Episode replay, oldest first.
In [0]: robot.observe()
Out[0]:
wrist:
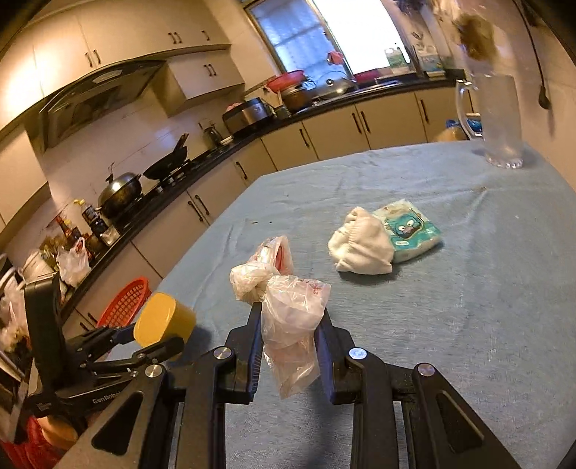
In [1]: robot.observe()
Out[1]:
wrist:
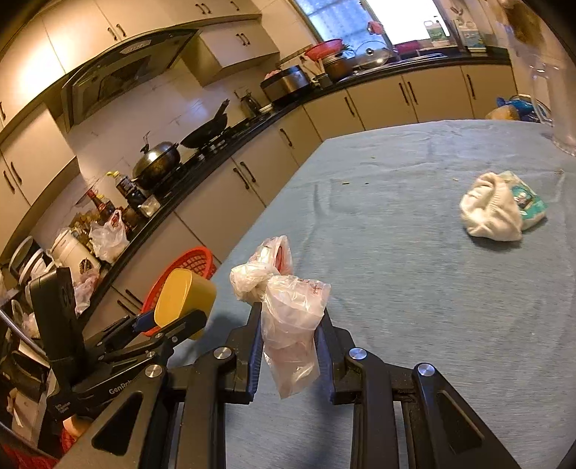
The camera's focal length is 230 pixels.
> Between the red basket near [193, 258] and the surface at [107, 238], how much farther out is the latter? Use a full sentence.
From the viewpoint, the surface at [107, 238] is farther than the red basket near [193, 258] by approximately 0.6 ft.
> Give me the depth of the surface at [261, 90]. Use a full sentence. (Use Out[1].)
The range from the camera to the surface at [261, 90] is 5.7 ft.
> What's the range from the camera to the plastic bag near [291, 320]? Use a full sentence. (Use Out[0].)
Relative to the camera, the plastic bag near [291, 320] sits at a depth of 0.3 ft.
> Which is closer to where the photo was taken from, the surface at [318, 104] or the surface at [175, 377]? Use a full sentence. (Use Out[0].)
Of the surface at [318, 104] and the surface at [175, 377], the lower depth value goes to the surface at [175, 377].
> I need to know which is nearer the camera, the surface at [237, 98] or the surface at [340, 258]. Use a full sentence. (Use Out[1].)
Between the surface at [237, 98] and the surface at [340, 258], the one more in the foreground is the surface at [340, 258].
